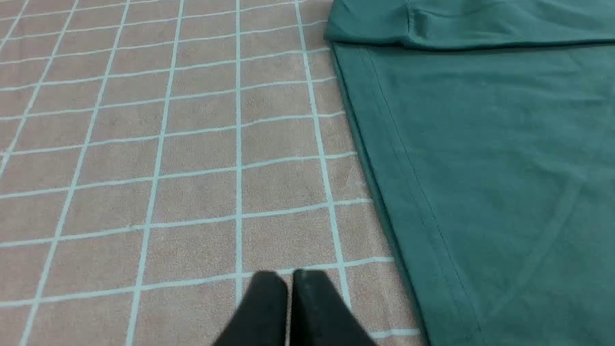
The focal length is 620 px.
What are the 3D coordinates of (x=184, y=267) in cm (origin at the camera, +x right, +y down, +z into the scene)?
(-6.0, 4.6, 29.9)

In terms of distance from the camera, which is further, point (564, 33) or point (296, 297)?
point (564, 33)

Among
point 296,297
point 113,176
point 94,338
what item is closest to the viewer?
point 296,297

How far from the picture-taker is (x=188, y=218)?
0.324 meters

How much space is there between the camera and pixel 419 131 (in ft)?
1.186

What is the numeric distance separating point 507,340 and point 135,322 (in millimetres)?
160

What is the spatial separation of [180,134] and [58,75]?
12.7 cm

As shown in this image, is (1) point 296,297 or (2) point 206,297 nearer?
(1) point 296,297

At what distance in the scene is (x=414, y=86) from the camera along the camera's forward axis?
395mm

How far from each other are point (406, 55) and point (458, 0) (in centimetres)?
7.0

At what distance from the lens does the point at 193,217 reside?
1.066 ft

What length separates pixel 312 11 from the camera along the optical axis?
1.585 feet

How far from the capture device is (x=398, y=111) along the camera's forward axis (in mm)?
378

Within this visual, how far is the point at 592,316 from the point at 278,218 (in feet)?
0.487

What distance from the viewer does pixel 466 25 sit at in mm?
431

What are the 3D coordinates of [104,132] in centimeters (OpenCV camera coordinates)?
(-12.8, -2.6, 38.5)

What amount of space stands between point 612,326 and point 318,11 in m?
0.313

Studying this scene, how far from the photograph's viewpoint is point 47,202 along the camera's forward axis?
340 millimetres

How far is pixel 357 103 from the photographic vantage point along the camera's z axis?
387mm

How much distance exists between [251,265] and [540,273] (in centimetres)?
13.2

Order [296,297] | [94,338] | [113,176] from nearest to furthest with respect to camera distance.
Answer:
[296,297]
[94,338]
[113,176]

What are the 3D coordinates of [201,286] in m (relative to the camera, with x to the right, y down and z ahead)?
(-0.050, 0.054, 0.290)

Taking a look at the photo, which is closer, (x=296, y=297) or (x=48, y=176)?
(x=296, y=297)
